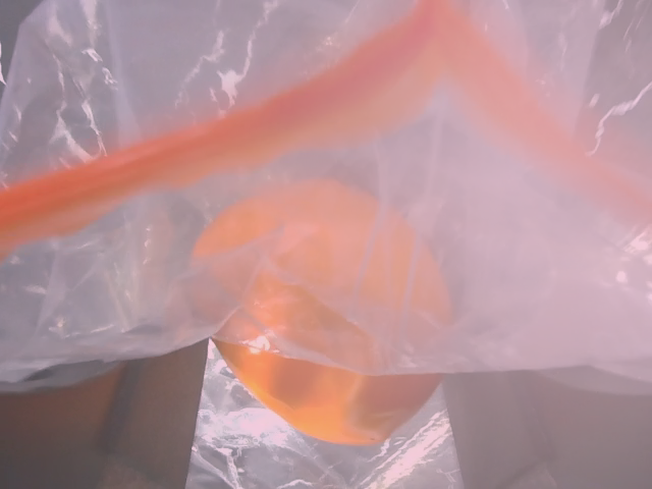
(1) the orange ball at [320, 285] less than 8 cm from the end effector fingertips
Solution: Yes.
